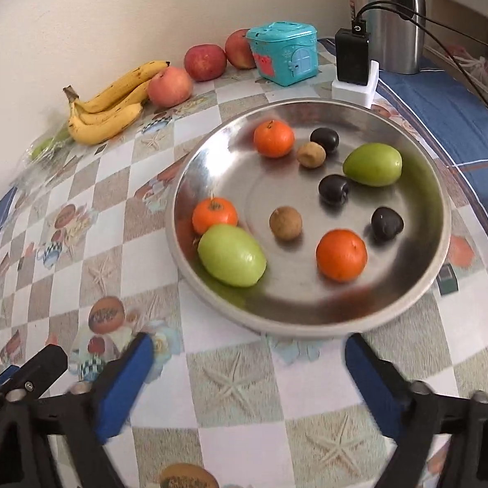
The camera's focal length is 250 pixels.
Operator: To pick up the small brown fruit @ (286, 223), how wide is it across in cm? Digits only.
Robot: 2.5
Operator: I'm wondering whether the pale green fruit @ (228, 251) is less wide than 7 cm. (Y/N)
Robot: Y
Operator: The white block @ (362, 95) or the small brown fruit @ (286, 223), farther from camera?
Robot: white block
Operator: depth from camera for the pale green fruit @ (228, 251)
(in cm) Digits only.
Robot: 16.7
